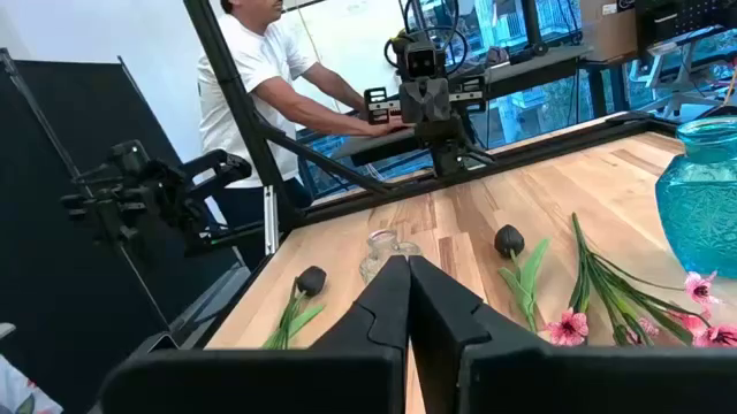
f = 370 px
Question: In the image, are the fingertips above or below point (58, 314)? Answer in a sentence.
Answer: The fingertips appear above point (58, 314) in the image.

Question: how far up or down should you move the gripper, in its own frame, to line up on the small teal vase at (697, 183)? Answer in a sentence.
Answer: In the gripper frame, the vertical correction needed to align with the small teal vase at (697, 183) is 28 millimetres down.

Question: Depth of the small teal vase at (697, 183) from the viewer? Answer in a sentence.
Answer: The picture puts the small teal vase at (697, 183) at a depth of 288 millimetres.

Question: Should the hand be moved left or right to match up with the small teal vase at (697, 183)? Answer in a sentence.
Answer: The small teal vase at (697, 183) lies to the gripper's right.

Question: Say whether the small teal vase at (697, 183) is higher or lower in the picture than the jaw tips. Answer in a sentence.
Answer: In the picture, the small teal vase at (697, 183) appears higher than the jaw tips.

